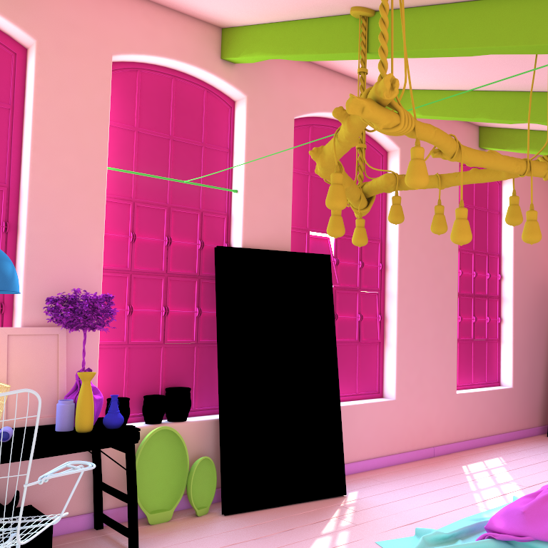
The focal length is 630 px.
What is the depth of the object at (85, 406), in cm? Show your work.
Opposite edges: (86, 372), (84, 433)
Physical size ≈ 39.9 cm
Size in the image = √((86 - 84)² + (433 - 372)²) = 61 px
Distance = focal length · physical size / size in the image = 630 · 39.9 / 61 = 412.1 cm
